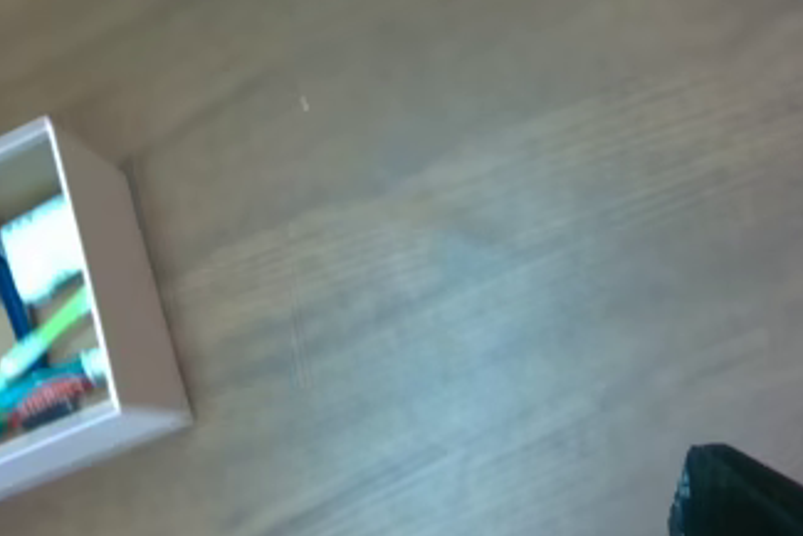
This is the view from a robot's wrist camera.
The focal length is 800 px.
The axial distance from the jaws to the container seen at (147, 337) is 34.6 cm.
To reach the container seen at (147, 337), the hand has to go left.
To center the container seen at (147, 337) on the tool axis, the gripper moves 8.7 cm to the left and 21.6 cm down.
